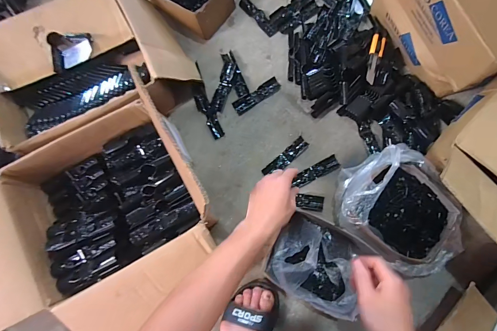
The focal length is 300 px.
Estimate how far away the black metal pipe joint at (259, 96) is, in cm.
74.5
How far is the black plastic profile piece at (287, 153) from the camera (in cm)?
70.8
